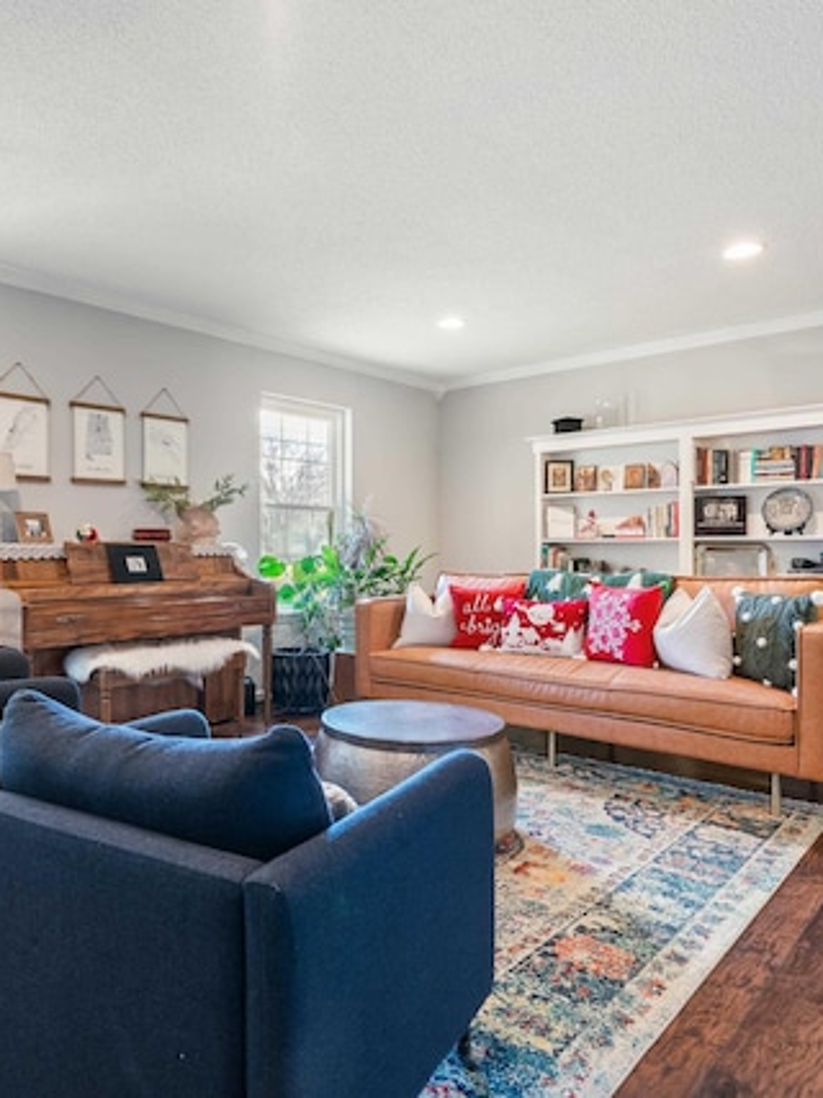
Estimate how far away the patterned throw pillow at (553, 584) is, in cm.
410.5
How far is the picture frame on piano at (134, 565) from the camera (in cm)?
409.0
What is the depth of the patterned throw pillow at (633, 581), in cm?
382.3
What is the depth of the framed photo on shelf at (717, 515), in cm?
491.4
